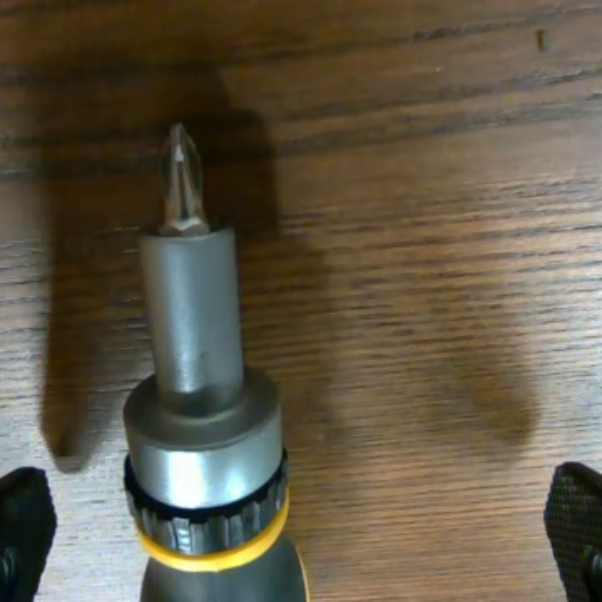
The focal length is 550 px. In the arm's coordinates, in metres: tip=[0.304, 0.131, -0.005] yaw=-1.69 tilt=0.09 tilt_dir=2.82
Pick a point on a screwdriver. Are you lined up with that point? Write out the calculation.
Screwdriver: at (208, 457)
Where the gripper would land: (298, 494)
Error right in the picture ≈ -0.012 m
Error up in the picture ≈ 0.025 m
Picture right, in the arm's axes = (cos(yaw), sin(yaw)) = (cos(-1.69), sin(-1.69)) = (-0.119, -0.993)
Picture up, in the arm's axes = (-sin(yaw), cos(yaw)) = (0.993, -0.119)
Move = error right × picture right + error up × picture up = -0.012 × (-0.119, -0.993) + 0.025 × (0.993, -0.119) = (0.026, 0.009) m
Goal = tip + move = (0.304, 0.131) + (0.026, 0.009) = (0.330, 0.140) m
Distance to move = √(0.026² + 0.009²) = 0.028 m
Lined up (within 0.02 m)? 0.028 ≥ 0.02, so no
